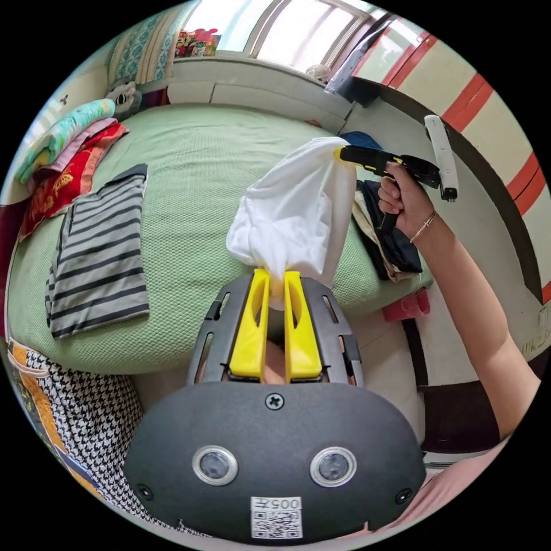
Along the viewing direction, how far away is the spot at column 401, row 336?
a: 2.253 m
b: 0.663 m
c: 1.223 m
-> c: 1.223 m
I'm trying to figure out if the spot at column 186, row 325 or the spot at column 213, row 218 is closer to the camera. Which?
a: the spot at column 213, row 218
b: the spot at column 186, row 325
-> b: the spot at column 186, row 325
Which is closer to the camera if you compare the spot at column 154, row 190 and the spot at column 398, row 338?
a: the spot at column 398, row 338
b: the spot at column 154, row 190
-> b: the spot at column 154, row 190
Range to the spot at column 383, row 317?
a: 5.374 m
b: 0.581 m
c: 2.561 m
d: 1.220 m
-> d: 1.220 m
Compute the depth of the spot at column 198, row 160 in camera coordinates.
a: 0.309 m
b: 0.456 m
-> b: 0.456 m
